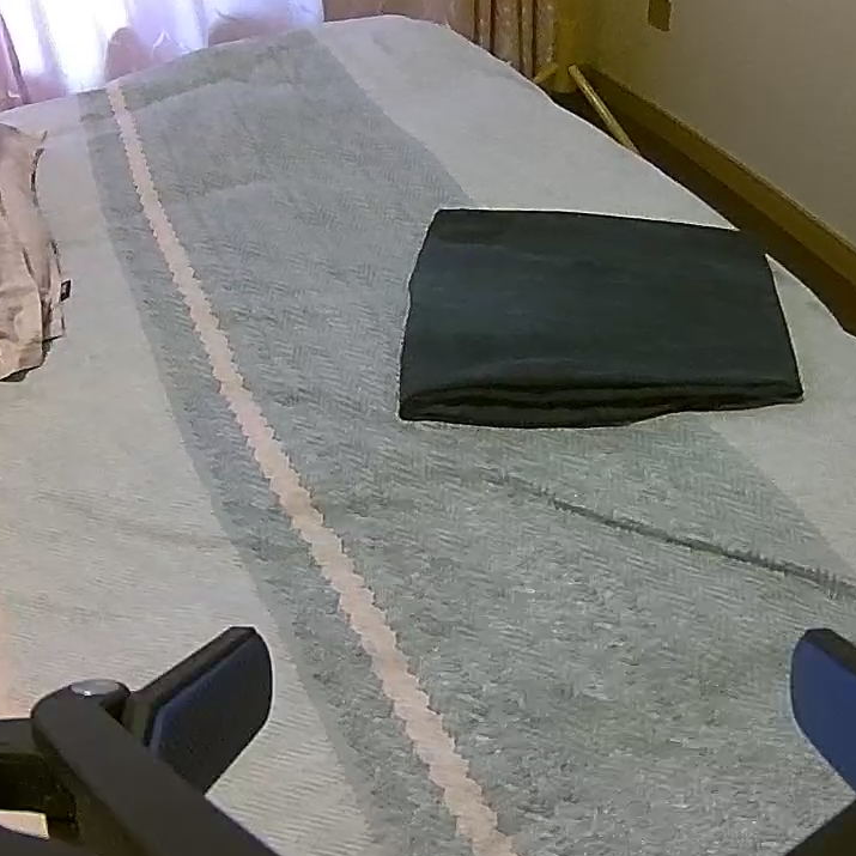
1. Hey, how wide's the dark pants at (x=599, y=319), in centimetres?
36.8 cm
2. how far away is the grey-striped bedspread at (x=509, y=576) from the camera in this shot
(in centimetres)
66.5 cm
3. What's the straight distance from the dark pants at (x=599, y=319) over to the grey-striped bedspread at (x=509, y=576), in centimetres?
28.1 cm
